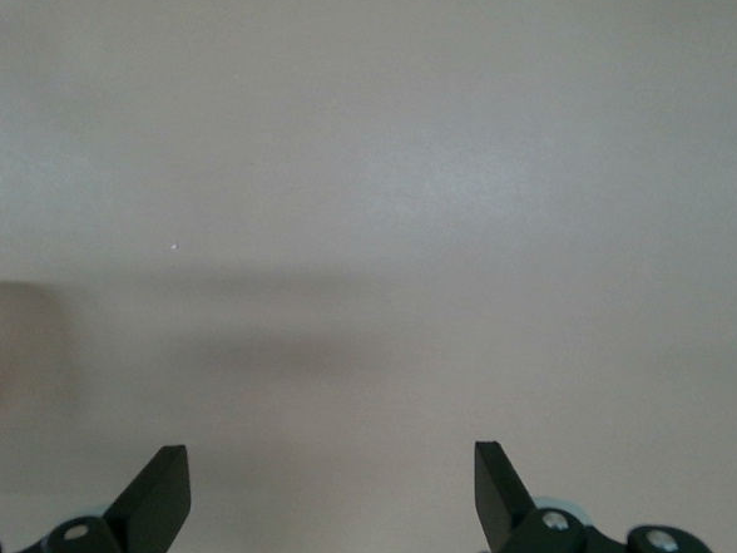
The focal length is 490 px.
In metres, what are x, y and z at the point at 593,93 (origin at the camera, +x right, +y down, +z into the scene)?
(0.235, -0.192, 0.505)

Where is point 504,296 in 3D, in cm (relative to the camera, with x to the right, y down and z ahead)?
(14.9, 2.2, 53.5)

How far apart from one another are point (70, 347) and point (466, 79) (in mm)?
531

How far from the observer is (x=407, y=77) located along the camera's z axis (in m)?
0.506

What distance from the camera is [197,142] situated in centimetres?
51.8

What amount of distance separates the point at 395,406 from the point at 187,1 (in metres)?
0.490

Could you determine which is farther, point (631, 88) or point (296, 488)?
point (296, 488)

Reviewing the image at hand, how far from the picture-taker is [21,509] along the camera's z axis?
22.64 inches

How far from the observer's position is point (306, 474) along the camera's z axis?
565mm

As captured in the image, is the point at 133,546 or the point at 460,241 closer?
the point at 133,546

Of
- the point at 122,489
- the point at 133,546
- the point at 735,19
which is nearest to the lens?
the point at 133,546

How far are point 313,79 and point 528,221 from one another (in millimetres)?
273

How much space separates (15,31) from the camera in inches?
19.95

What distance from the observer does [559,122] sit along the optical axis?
51.0 cm

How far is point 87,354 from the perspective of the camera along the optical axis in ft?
1.804

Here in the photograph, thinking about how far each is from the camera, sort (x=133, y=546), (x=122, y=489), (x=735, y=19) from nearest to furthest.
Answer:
(x=133, y=546) < (x=735, y=19) < (x=122, y=489)

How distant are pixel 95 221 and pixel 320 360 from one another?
0.961ft

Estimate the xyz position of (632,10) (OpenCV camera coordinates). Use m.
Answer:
(0.270, -0.272, 0.494)

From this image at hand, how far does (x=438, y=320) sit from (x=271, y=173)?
9.54 inches

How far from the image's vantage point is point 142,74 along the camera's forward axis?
1.674 ft

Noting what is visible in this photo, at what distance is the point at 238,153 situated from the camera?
1.703 feet

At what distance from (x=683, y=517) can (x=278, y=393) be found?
49.2 cm

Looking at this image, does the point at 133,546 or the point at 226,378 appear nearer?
the point at 133,546
